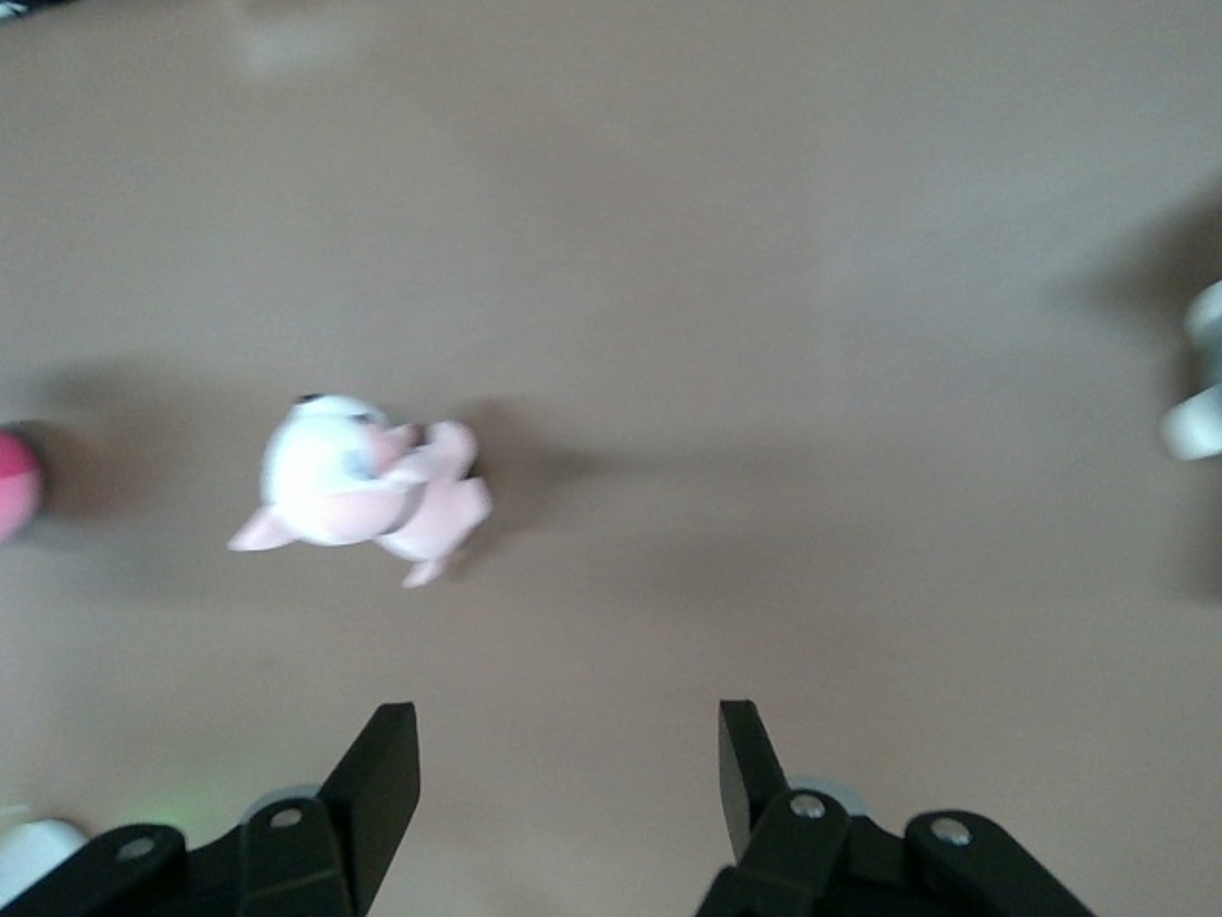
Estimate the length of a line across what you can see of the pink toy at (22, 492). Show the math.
Real span ≈ 10.7 cm
Opposite edges: (22, 438), (22, 528)
Span in the image = 528 − 438 = 90 px
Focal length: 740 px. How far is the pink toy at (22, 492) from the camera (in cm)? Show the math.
Distance from the camera = focal length × real span / span in the image = 740 × 10.7 / 90 = 88.0 cm
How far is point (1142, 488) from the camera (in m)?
0.49
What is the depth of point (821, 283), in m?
0.54
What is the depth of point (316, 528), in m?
0.53
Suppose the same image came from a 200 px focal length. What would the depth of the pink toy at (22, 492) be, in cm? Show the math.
Distance from the camera = focal length × real span / span in the image = 200 × 10.7 / 90 = 23.8 cm
